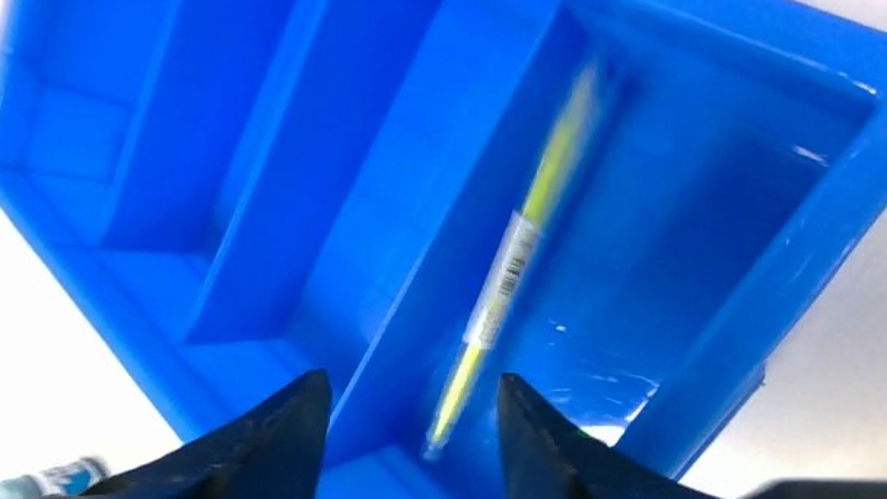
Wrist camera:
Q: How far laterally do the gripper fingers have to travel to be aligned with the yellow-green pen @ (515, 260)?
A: Best guess: 1.4 inches to the right.
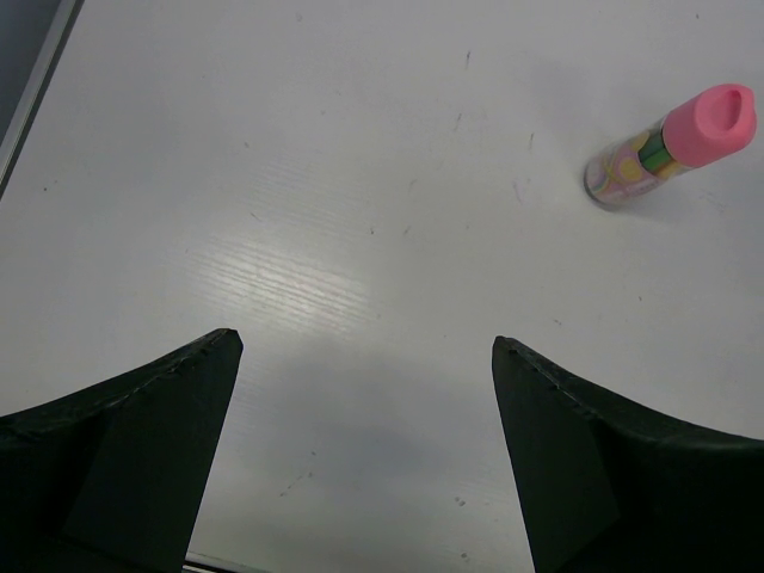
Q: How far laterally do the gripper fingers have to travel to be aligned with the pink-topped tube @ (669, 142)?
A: Best guess: 7.4 inches to the right.
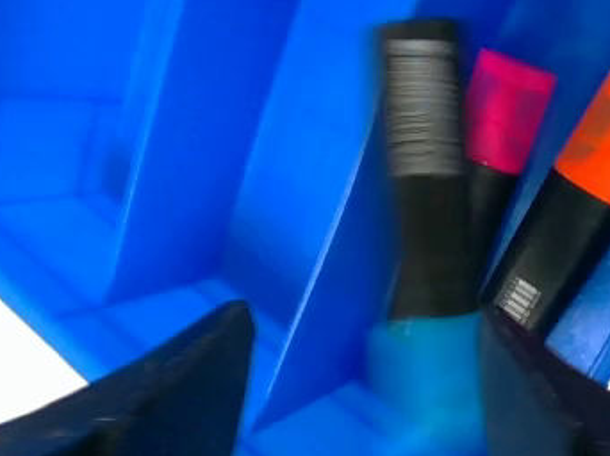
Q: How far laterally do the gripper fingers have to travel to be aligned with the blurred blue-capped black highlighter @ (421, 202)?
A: Best guess: 0.6 inches to the right.
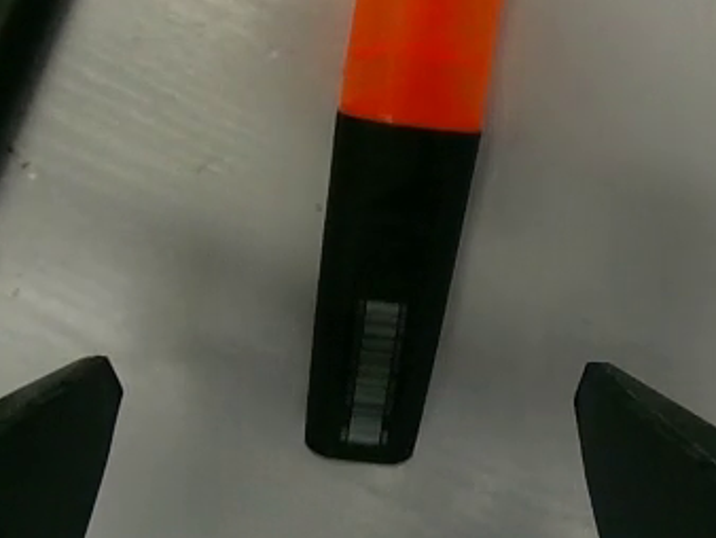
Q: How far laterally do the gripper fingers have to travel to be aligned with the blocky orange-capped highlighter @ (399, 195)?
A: Best guess: 0.4 inches to the right.
